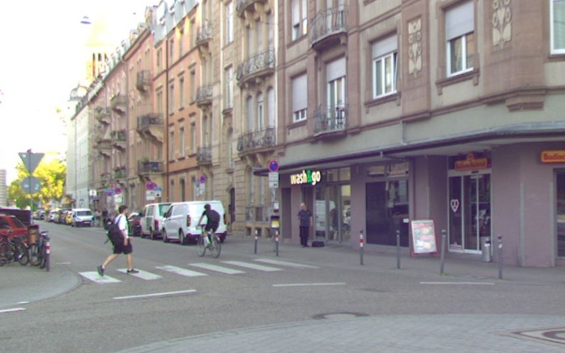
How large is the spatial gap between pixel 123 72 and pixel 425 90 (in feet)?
174

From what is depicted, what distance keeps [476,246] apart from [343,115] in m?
7.84

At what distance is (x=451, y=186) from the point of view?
19567 millimetres

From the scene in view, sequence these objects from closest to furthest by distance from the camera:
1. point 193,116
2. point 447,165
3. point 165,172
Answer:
1. point 447,165
2. point 193,116
3. point 165,172

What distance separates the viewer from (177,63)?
48023mm

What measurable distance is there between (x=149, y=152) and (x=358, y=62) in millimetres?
35870

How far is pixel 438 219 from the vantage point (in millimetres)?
19336

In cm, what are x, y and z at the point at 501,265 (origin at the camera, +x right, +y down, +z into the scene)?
(467, 185, 1375)

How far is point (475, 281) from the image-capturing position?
1387cm

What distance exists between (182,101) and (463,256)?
1268 inches

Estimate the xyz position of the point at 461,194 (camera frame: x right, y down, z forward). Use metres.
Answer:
(5.20, 0.50, 18.80)

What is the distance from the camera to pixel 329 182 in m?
25.7

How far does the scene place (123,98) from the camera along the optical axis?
6890 cm

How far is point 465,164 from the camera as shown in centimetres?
1839

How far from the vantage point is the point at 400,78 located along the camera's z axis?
829 inches

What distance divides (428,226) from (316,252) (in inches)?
267

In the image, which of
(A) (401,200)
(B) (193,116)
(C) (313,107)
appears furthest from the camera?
(B) (193,116)

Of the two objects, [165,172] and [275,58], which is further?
[165,172]

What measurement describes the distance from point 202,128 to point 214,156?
3569mm

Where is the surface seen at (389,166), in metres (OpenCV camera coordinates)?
(3.52, -0.30, 21.60)

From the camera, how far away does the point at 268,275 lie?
16405mm

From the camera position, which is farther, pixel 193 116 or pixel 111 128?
pixel 111 128

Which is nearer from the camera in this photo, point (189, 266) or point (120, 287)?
point (120, 287)
